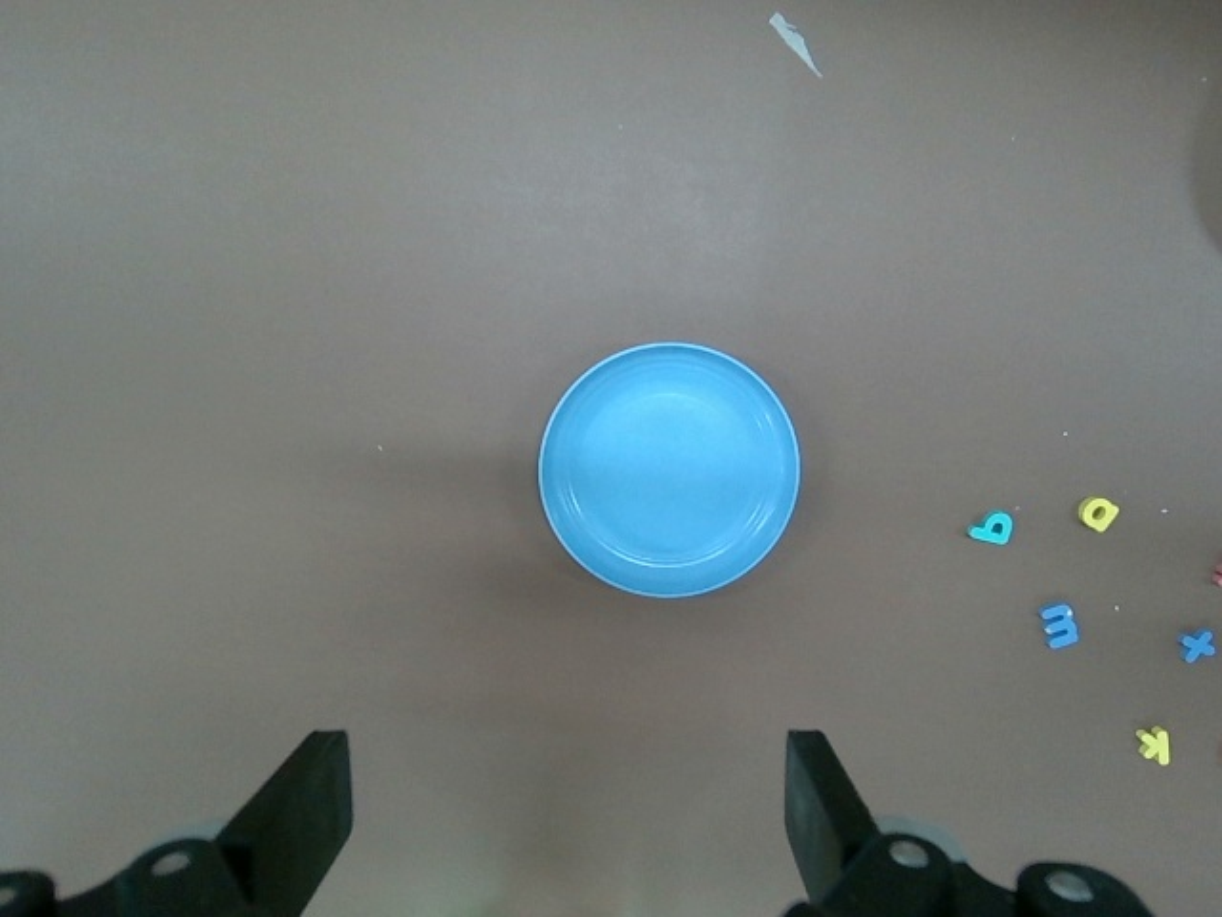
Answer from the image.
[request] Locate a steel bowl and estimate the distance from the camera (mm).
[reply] No steel bowl in this image
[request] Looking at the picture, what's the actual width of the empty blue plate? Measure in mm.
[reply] 198 millimeters
